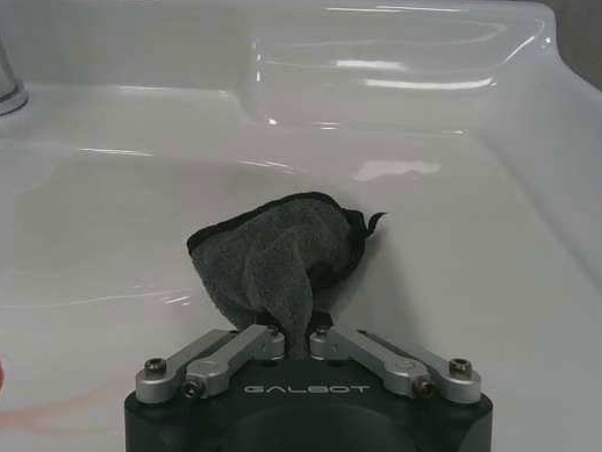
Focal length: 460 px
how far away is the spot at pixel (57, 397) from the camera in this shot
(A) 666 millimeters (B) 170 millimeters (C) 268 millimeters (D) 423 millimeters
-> (C) 268 millimeters
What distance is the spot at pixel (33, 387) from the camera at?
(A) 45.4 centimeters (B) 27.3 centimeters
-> (B) 27.3 centimeters
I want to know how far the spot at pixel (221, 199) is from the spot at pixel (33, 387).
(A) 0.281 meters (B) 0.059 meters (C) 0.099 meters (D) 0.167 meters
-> (D) 0.167 meters
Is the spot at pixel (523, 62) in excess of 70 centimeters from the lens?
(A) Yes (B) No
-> (B) No
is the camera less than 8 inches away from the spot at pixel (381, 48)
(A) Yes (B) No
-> (B) No
